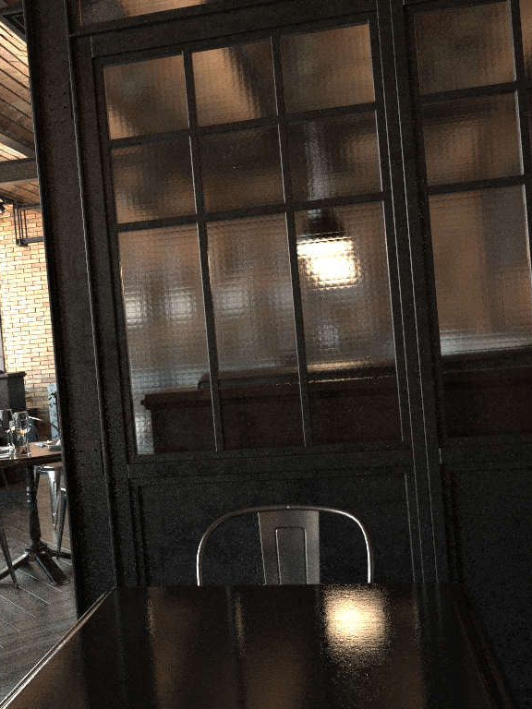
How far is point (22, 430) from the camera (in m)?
4.79
